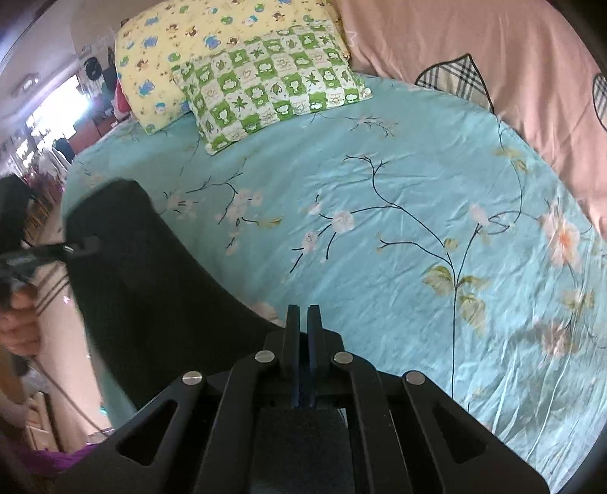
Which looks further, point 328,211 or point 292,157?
point 292,157

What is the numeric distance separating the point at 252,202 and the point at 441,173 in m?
0.249

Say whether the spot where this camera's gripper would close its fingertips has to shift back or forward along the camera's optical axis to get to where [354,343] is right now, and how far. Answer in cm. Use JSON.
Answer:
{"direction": "forward", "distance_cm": 4.3}

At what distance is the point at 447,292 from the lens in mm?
180

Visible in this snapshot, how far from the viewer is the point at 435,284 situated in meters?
0.186

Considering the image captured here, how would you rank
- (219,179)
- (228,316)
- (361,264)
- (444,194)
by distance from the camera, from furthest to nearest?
(219,179) > (444,194) > (361,264) > (228,316)

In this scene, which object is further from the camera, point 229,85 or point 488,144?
point 229,85

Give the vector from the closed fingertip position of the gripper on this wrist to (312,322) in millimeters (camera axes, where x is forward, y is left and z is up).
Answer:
(-23, -5, 3)

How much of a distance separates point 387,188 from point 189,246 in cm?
24.1

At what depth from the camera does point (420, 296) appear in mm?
183

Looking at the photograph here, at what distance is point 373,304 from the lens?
18.7cm

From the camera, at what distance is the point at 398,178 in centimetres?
26.2

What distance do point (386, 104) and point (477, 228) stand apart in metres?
0.298

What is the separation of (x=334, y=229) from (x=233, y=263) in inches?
4.24

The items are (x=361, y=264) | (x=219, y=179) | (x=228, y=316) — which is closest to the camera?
(x=228, y=316)

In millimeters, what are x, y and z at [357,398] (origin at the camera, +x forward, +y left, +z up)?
(58, -17, -44)

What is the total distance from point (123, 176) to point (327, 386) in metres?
0.497

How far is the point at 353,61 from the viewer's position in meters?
0.408

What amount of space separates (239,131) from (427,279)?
1.231ft

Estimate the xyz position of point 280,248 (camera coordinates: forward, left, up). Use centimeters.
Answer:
(23.2, 1.9, 0.1)

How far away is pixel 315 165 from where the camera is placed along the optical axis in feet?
0.973

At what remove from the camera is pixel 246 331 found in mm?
152

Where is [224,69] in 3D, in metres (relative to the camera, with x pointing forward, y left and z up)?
(0.322, 0.141, 0.335)

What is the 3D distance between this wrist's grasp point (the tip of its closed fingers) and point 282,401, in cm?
6.4

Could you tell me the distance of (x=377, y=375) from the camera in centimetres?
6.7

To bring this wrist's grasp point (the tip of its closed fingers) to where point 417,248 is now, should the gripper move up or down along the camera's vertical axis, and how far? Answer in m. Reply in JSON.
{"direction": "up", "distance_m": 0.038}

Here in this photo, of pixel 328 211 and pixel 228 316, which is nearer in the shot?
pixel 228 316
